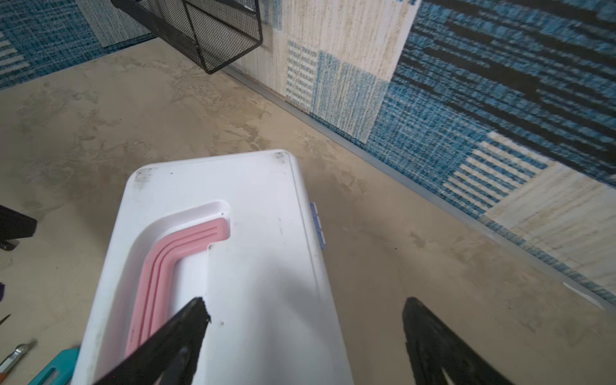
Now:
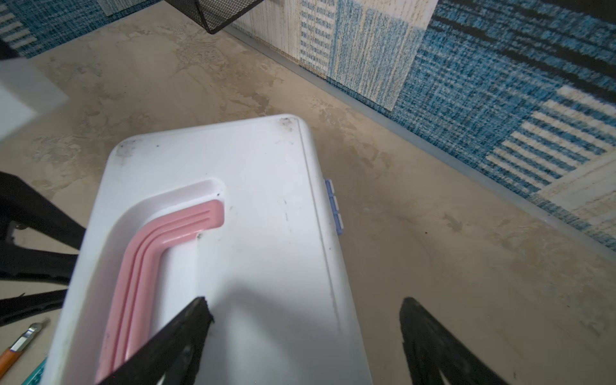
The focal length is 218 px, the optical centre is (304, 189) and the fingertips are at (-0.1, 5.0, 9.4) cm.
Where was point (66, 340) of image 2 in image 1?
[98, 334]
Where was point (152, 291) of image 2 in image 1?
[168, 294]
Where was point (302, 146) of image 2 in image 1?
[292, 175]
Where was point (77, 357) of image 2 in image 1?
[107, 348]
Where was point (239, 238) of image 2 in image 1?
[242, 249]
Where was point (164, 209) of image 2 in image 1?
[178, 226]
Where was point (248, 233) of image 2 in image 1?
[249, 245]
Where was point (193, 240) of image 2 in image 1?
[203, 251]
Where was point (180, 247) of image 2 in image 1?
[191, 257]
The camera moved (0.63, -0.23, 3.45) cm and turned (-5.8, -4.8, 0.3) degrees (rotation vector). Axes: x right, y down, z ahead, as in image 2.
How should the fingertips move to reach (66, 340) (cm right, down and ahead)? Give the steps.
Match in image 1: (98, 334)
Lens distortion: small
With the camera's turn undone = (98, 334) rotated by (5.8, 4.8, -0.3) degrees = (141, 297)
Shift in x = 141 − 66 = 75 px
Pixels from centre = 141 − 304 = -163 px
Depth = (focal length × move right − pixels from centre × move ahead) ÷ shift = (218 × 0.63 − (-163) × 3.45) ÷ 75 = (137.34 − (-562.35)) ÷ 75 = 699.69 ÷ 75 = 9.3 cm
Right of the camera ≈ -10.3 cm
Down from the camera ≈ 6.1 cm
From the fingertips = (right, down, depth) − fingertips = (-10.3, 6.1, 9.3) − (-0.1, 5.0, 9.4) = (-10.2, 1.1, -0.1) cm
Between the fingers? no
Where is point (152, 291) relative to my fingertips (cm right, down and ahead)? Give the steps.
Match in image 1: (168, 294)
Lens distortion: small
With the camera's turn undone = (168, 294) rotated by (5.8, 4.8, -0.3) degrees = (197, 265)
Shift in x = 197 − 152 = 45 px
Pixels from centre = 197 − 304 = -107 px
Depth = (focal length × move right − pixels from centre × move ahead) ÷ shift = (218 × 0.63 − (-107) × 3.45) ÷ 45 = (137.34 − (-369.15)) ÷ 45 = 506.49 ÷ 45 = 11.3 cm
Right of the camera ≈ -8.0 cm
Down from the camera ≈ 4.9 cm
From the fingertips = (right, down, depth) − fingertips = (-8.0, 4.9, 11.3) − (-0.1, 5.0, 9.4) = (-7.9, -0.1, 1.9) cm
Between the fingers? no
